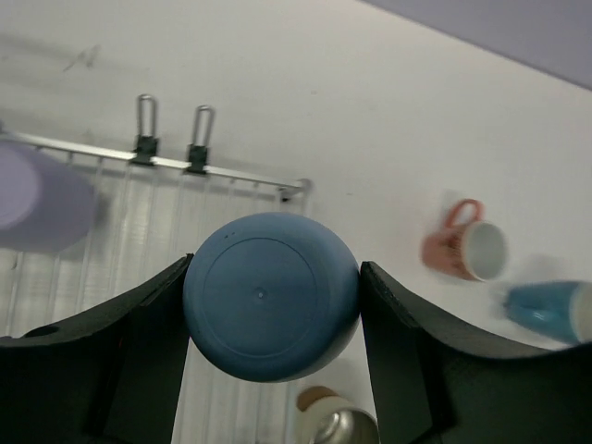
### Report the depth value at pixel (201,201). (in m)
approximately 0.389 meters

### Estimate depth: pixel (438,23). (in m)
approximately 0.508 meters

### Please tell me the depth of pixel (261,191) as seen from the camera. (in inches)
approximately 16.2 inches

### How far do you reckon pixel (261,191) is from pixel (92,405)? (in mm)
approximately 349 millimeters

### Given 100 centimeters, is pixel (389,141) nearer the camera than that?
yes

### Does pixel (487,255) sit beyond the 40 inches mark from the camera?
no

